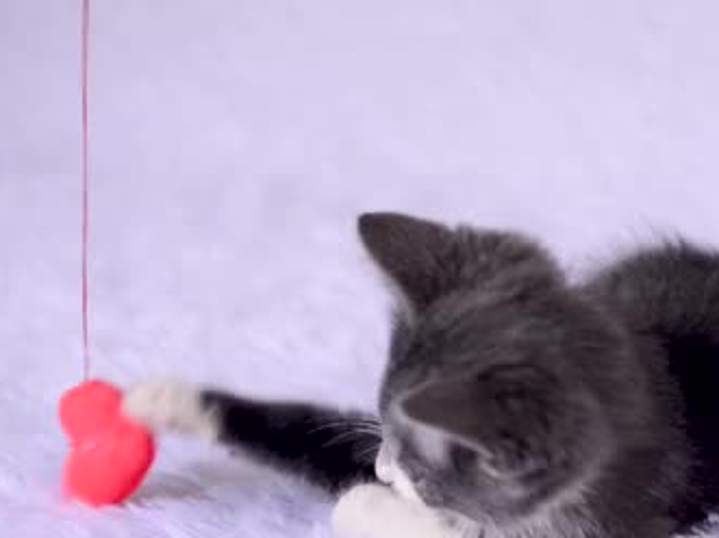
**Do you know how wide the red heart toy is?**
Roughly 2.3 centimeters

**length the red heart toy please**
Roughly 3.5 centimeters

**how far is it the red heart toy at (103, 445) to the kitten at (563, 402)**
Roughly 14.3 centimeters

